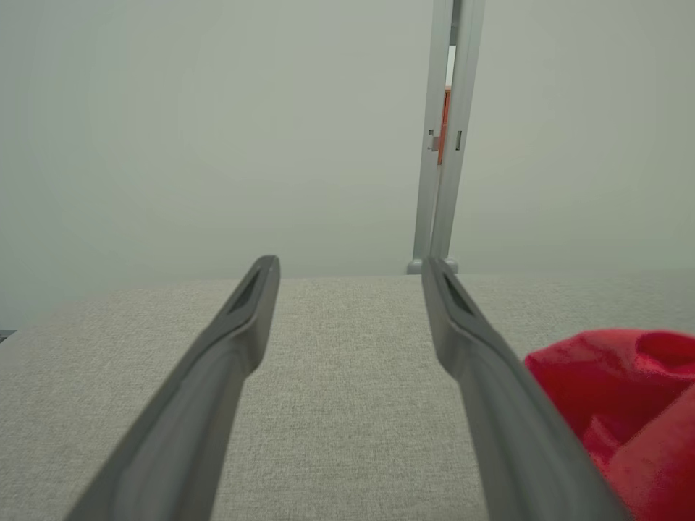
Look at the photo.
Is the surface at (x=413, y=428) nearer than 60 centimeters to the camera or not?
Yep
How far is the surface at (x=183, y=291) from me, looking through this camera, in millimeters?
405 millimeters
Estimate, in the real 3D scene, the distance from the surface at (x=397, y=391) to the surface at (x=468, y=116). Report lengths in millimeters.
528 millimeters
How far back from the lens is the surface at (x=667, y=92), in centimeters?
60.9 centimeters
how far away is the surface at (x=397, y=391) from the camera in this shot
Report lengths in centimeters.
26.4 centimeters
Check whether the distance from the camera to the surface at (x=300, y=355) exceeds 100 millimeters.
Yep
